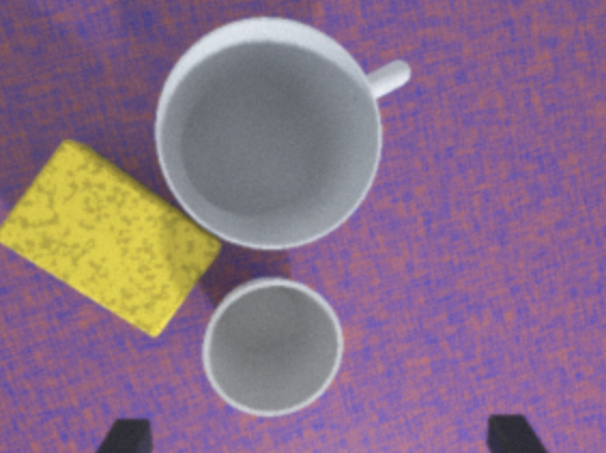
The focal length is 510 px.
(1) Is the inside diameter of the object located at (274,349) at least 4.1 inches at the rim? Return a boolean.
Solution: False
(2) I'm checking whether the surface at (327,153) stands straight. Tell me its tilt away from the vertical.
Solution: 2 degrees
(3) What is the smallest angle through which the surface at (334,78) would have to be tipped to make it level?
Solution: 89 degrees
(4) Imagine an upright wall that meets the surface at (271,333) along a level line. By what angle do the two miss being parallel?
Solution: 89 degrees
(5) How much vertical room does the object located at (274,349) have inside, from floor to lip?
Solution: 2.0 inches
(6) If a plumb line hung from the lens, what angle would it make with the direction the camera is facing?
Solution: 12 degrees
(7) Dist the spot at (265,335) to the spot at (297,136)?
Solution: 4.5 inches
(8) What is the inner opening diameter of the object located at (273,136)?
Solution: 3.1 inches
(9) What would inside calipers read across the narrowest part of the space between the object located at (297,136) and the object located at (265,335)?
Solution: 0.9 inches
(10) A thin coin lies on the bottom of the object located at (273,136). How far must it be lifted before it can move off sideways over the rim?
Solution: 4.0 inches
